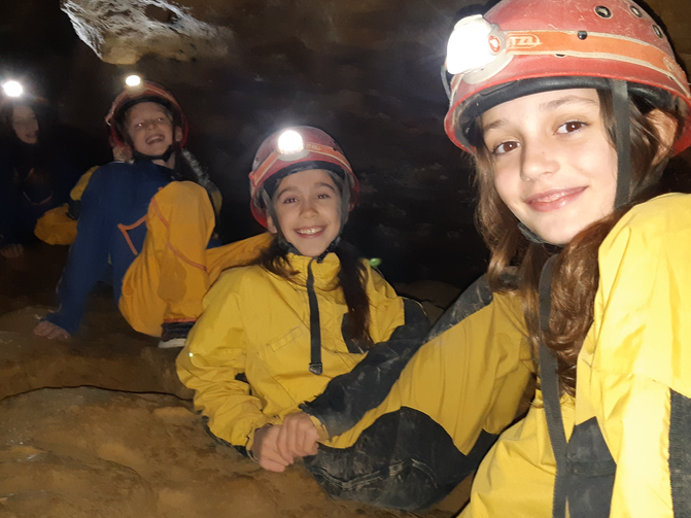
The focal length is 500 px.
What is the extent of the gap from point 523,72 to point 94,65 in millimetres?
6039

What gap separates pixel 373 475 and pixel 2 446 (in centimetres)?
151

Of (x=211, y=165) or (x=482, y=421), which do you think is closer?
(x=482, y=421)

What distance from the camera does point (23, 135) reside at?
16.2ft

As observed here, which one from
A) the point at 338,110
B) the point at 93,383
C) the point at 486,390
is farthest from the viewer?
the point at 338,110

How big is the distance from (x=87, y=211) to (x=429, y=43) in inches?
101

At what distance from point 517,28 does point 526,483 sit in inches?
55.0

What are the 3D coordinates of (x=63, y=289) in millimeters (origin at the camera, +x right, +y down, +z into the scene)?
(-1830, 201, 3238)

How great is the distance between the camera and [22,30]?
6702 mm

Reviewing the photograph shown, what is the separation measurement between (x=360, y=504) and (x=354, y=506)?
0.03 meters

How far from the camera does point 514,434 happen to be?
1661 millimetres

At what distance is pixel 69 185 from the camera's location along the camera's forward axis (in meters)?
5.18

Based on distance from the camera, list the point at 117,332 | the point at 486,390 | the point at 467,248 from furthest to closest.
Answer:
the point at 467,248, the point at 117,332, the point at 486,390

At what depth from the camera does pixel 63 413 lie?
7.46ft

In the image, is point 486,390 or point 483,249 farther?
point 483,249

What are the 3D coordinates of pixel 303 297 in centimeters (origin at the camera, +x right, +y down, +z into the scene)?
(-20, 18, 238)

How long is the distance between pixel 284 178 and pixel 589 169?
5.35 ft

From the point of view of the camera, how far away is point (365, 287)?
2.48m

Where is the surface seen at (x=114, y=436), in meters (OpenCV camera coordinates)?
(-1.02, 0.78, 2.20)

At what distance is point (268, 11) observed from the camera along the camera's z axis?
364cm

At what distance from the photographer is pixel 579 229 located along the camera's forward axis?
1334 millimetres

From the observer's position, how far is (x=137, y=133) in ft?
11.9
